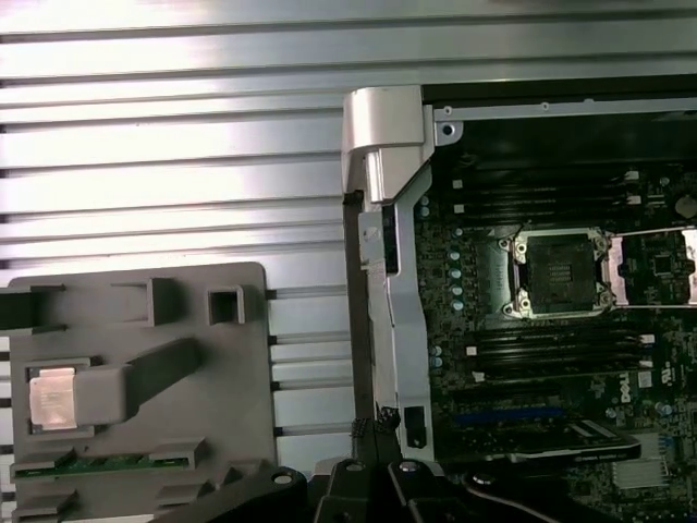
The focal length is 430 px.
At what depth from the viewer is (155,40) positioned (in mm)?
379

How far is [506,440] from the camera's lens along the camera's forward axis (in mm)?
307

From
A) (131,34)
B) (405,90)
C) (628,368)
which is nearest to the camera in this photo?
(405,90)

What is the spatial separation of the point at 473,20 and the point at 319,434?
0.39m

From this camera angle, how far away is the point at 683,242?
1.068 feet

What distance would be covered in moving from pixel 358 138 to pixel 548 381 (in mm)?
271

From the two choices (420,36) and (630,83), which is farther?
(420,36)

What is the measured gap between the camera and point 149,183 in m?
0.38

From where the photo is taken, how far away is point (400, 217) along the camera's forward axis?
0.741ft

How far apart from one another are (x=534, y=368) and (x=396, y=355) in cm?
20.6

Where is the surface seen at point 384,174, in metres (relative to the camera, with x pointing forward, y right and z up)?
(0.215, 0.019, 0.046)

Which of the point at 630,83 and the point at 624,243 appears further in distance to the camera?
the point at 624,243

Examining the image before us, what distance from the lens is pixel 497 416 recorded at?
0.35 meters

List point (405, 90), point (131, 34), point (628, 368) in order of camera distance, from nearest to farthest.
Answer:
1. point (405, 90)
2. point (628, 368)
3. point (131, 34)

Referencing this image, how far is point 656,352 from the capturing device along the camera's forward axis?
36.5 cm

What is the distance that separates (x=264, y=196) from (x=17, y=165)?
0.22m

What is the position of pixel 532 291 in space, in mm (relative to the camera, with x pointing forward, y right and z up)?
(361, 155, -20)

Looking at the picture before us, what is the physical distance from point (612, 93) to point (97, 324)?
15.84 inches

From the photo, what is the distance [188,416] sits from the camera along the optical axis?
365mm

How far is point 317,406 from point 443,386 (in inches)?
4.32

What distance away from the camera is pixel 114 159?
37.6cm

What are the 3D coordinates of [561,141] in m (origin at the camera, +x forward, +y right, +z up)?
(0.278, 0.139, 0.082)

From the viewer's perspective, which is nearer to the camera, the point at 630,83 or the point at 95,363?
the point at 630,83
